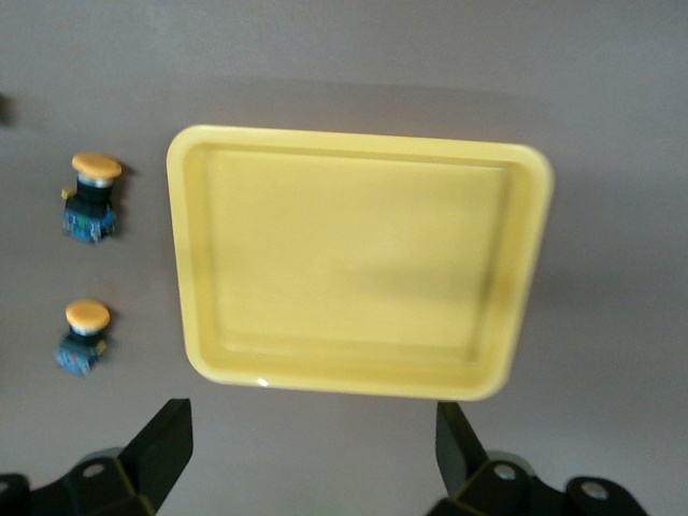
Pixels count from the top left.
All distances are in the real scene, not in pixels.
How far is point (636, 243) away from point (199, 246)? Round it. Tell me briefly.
I'd say 0.42 m.
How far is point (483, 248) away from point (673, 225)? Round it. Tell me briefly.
I'd say 0.18 m.
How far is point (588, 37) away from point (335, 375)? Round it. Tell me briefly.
I'd say 0.39 m.
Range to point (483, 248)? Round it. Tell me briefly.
Roughly 0.41 m from the viewpoint.
